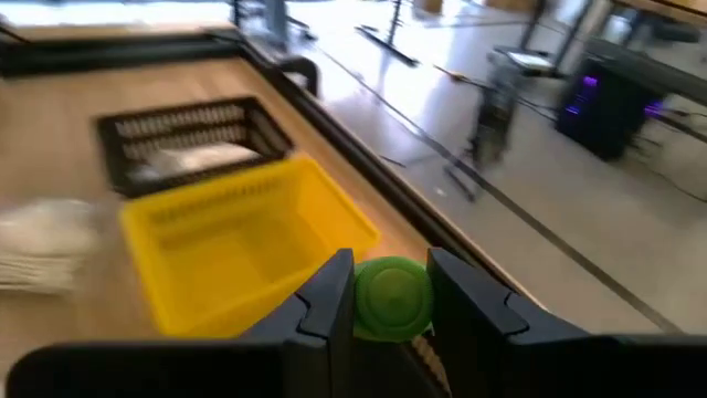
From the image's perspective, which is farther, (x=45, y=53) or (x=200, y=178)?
(x=45, y=53)

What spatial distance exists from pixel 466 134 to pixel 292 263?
2.143 metres

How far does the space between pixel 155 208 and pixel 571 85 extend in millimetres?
2831

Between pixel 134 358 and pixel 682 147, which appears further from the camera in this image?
pixel 682 147

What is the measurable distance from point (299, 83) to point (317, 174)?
27.8 cm

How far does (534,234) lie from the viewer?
165.2 centimetres

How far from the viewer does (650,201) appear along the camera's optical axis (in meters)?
2.015

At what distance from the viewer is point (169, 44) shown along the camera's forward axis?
0.553 metres

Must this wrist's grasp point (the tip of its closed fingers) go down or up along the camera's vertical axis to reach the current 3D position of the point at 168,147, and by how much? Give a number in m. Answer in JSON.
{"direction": "up", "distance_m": 0.072}

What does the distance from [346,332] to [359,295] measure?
13 mm

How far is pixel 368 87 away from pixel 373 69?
0.353 metres

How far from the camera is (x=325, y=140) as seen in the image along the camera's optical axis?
45.0 cm

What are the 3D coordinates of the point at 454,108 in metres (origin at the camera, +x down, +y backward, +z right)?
(-0.629, -2.500, 0.658)

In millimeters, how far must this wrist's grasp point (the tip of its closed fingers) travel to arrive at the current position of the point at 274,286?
132

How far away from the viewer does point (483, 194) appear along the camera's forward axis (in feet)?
5.979

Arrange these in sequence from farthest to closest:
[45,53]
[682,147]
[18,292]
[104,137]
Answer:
[682,147] → [45,53] → [104,137] → [18,292]

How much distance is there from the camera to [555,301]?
54.26 inches

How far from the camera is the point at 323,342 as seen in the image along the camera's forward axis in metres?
0.056

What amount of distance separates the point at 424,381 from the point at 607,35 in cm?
330.0

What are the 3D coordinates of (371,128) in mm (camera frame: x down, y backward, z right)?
(-417, -2135, 66)

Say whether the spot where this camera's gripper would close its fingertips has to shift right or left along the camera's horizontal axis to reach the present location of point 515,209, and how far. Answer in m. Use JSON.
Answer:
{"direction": "right", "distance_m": 0.758}

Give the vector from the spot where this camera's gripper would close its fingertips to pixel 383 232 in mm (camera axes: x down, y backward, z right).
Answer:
(14, -236, 12)

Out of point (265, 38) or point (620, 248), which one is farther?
point (265, 38)

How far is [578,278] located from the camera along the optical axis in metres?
1.494

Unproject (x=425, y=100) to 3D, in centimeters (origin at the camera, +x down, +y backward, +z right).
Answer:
(-70.2, -253.9, 46.3)

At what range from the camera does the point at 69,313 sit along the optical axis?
241 millimetres

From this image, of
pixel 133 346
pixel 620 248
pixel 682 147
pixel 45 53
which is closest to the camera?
pixel 133 346
